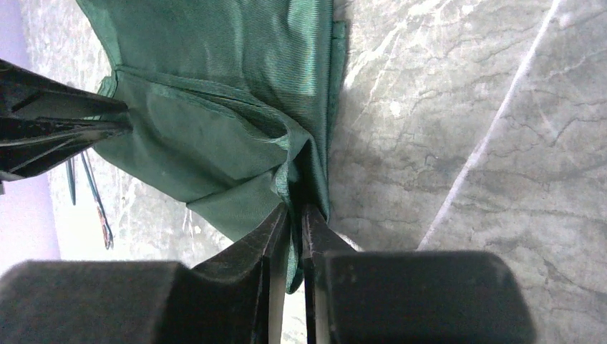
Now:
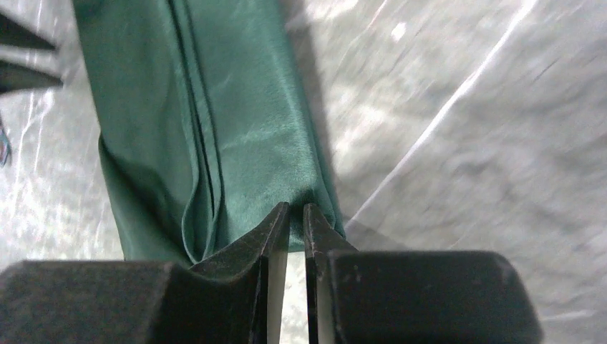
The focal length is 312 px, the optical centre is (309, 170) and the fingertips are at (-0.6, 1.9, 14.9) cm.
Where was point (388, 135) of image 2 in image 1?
[406, 213]
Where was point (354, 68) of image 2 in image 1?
[359, 150]
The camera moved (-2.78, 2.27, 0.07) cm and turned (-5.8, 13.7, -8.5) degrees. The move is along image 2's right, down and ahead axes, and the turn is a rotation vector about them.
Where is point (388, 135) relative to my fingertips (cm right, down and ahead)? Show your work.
Match in image 1: (406, 213)
Lens distortion: small
With the camera's turn undone = (406, 213) rotated by (5.8, -13.7, 8.5) degrees = (323, 188)
Shift in x = 323 − 388 = -65 px
Pixels from centre = 323 − 309 = 14 px
Depth = (focal length × move right − pixels from centre × move ahead) ÷ shift = (312 × (-2.78) − 14 × 0.07) ÷ (-65) = (-867.36 − 0.98) ÷ (-65) = -868.34 ÷ (-65) = 13.4 cm
Right of the camera = (x − centre x) × depth ÷ focal length = (388 − 309) × 13.4 ÷ 312 = 3.4 cm
Down from the camera = (y − centre y) × depth ÷ focal length = (135 − 170) × 13.4 ÷ 312 = -1.5 cm
From the fingertips = (right, down, depth) − fingertips = (3.4, -1.5, 13.4) − (-0.6, 1.9, 14.9) = (4.0, -3.4, -1.5) cm
Would the fingertips close on that exact spot? no
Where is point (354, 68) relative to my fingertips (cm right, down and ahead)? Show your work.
Match in image 1: (359, 150)
Lens distortion: small
With the camera's turn undone = (359, 150) rotated by (5.8, -13.7, 8.5) degrees = (289, 120)
Shift in x = 289 − 354 = -65 px
Pixels from centre = 289 − 309 = -20 px
Depth = (focal length × move right − pixels from centre × move ahead) ÷ shift = (312 × (-2.78) − (-20) × 0.07) ÷ (-65) = (-867.36 − (-1.4)) ÷ (-65) = -865.96 ÷ (-65) = 13.3 cm
Right of the camera = (x − centre x) × depth ÷ focal length = (354 − 309) × 13.3 ÷ 312 = 1.9 cm
Down from the camera = (y − centre y) × depth ÷ focal length = (68 − 170) × 13.3 ÷ 312 = -4.3 cm
From the fingertips = (right, down, depth) − fingertips = (1.9, -4.3, 13.3) − (-0.6, 1.9, 14.9) = (2.5, -6.2, -1.6) cm
Would the fingertips close on that exact spot? no
